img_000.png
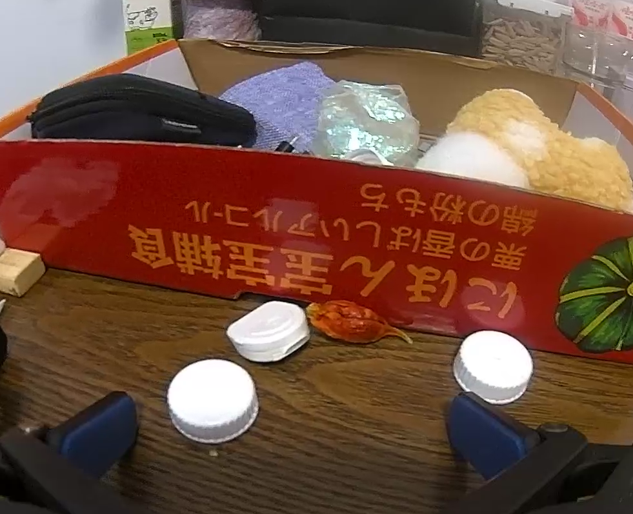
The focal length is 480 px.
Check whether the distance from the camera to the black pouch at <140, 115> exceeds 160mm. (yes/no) Yes.
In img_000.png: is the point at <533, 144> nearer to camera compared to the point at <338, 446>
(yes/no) No.
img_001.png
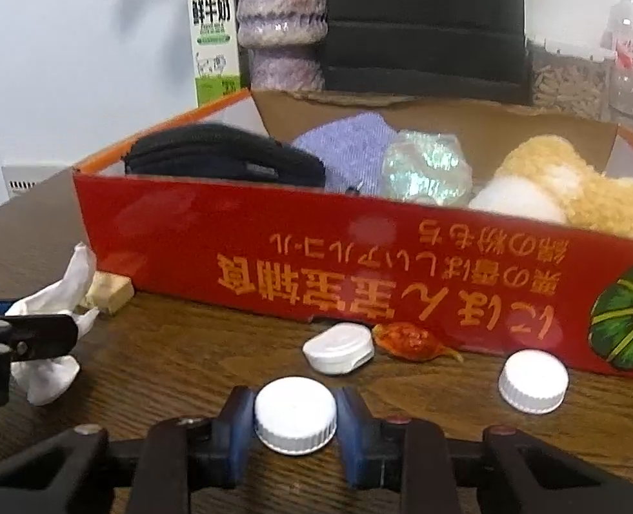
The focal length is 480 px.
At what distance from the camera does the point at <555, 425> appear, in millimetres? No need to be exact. 171mm.
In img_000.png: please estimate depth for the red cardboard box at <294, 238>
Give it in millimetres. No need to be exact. 174mm.
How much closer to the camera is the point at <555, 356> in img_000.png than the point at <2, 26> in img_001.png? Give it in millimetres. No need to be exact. 728mm.
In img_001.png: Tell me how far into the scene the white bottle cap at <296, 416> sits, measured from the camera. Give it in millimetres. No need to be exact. 142mm.
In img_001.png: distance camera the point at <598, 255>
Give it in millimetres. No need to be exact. 165mm.
